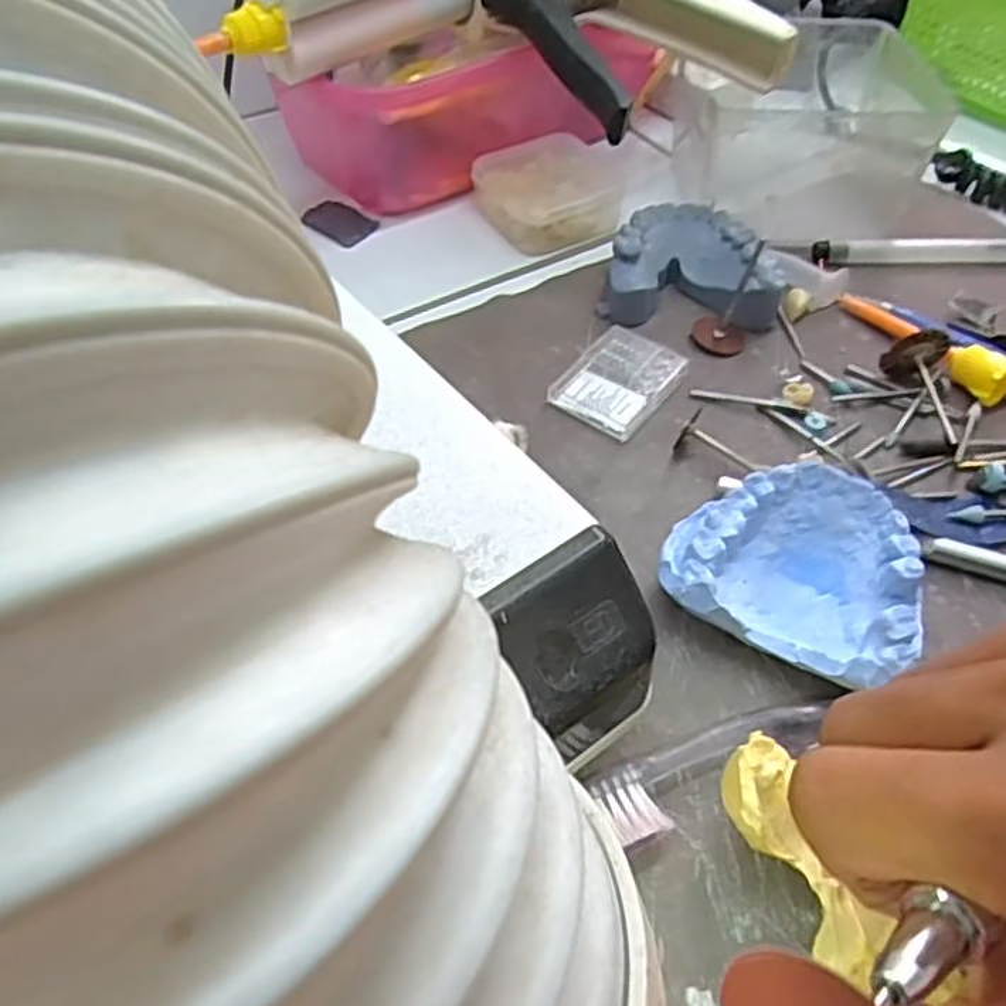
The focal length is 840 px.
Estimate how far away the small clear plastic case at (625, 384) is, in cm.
30.9
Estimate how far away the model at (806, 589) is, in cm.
24.2
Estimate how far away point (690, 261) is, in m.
0.325
